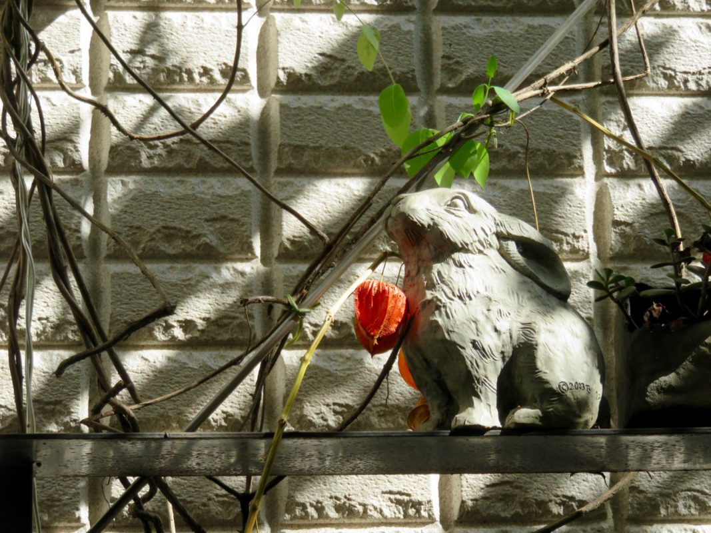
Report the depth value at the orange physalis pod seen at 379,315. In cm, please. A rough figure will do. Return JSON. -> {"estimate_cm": 95}
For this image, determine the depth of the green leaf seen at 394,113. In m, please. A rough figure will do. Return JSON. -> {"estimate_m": 1.08}
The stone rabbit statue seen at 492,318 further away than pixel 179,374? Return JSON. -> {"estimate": false}
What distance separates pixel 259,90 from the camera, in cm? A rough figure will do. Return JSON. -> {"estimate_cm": 136}
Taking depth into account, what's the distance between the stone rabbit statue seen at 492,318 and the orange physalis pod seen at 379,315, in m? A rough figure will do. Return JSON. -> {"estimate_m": 0.08}
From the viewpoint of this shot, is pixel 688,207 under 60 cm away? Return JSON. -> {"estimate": false}
